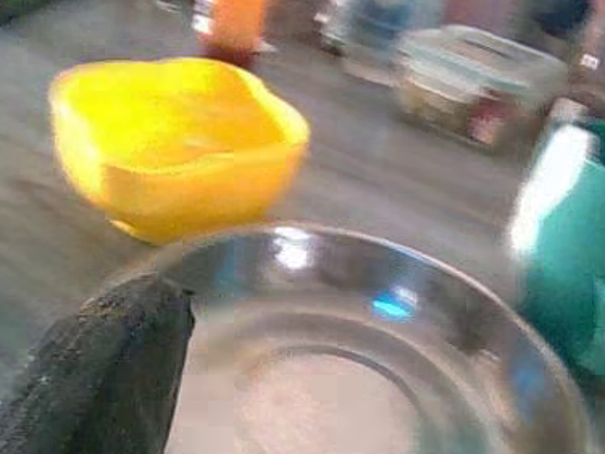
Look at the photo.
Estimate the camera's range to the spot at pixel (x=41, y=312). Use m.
0.243
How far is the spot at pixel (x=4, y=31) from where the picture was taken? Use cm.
50.2
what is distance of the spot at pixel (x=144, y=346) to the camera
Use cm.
7.9
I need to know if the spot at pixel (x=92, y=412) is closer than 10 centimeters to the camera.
Yes
